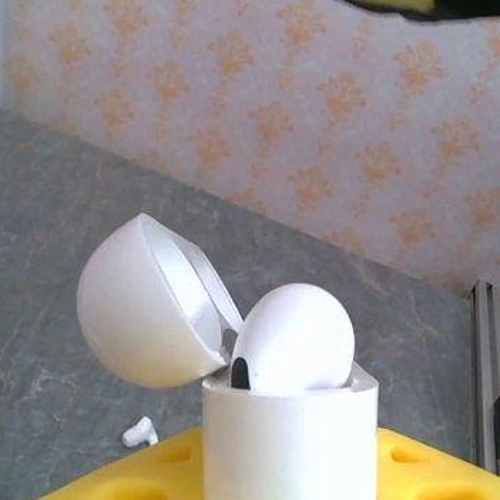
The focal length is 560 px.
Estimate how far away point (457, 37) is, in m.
0.595
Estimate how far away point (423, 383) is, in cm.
52.5
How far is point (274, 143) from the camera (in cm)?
70.7
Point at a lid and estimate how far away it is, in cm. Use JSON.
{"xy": [155, 305], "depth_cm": 6.1}
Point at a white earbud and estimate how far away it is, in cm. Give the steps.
Position in the image: (295, 338)
Endpoints: (237, 339), (353, 339)
Apparent span = 353 - 237 = 116 px
Actual span ≈ 1.5 cm
Depth = focal length × actual span / apparent span = 560 × 1.5 / 116 = 7.2 cm
